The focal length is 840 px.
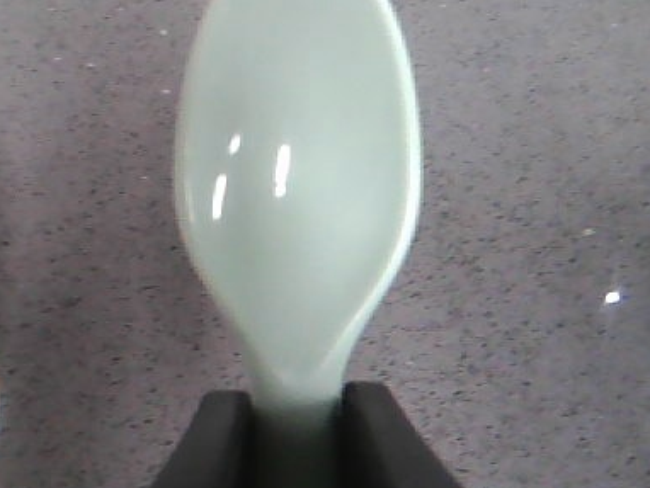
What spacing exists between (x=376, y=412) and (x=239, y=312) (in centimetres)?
2.3

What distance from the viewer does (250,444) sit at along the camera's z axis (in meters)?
0.111

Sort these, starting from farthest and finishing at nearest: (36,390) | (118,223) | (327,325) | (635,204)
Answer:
1. (635,204)
2. (118,223)
3. (36,390)
4. (327,325)

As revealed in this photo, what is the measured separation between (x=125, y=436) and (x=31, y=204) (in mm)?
114

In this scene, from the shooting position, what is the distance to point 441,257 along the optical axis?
385 millimetres

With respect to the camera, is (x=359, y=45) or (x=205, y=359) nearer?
(x=359, y=45)

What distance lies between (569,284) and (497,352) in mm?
49

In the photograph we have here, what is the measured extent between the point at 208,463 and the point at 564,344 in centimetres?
30.5

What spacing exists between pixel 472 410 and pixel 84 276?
0.174 m

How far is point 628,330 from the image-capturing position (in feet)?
1.247

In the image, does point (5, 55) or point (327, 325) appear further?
point (5, 55)

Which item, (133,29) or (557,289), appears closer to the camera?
(557,289)

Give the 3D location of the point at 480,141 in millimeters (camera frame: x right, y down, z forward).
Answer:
(77, -50, 417)

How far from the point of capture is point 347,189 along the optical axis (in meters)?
0.116

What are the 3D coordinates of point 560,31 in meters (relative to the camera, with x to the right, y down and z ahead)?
(0.126, -0.114, 0.455)

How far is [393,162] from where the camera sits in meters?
0.116

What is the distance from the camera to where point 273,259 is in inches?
4.52

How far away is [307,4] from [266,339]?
1.83 inches

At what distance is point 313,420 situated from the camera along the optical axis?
11.2 centimetres

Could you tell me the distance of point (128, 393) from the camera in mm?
340

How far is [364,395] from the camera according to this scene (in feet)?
0.368

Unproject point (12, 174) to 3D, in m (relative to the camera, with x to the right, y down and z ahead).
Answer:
(-0.141, -0.032, 0.376)

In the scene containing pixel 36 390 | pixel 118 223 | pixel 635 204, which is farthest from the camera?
pixel 635 204
